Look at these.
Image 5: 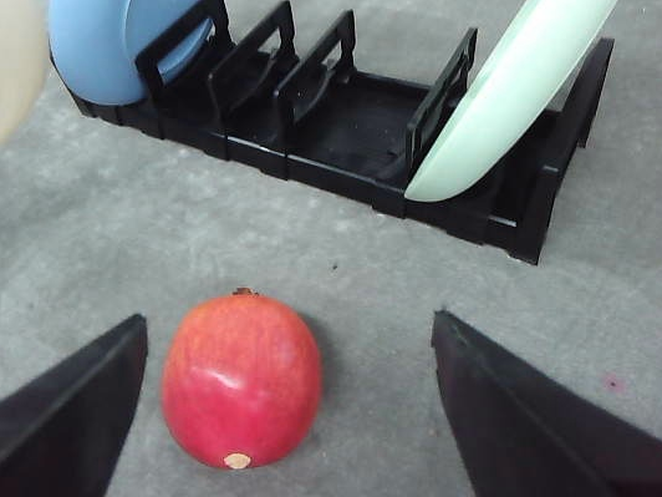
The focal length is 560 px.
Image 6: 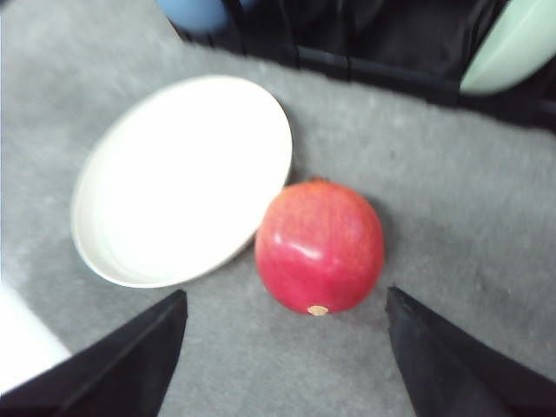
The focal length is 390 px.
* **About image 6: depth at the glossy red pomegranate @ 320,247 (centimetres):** 20.5
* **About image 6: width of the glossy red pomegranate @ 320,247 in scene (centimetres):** 7.3
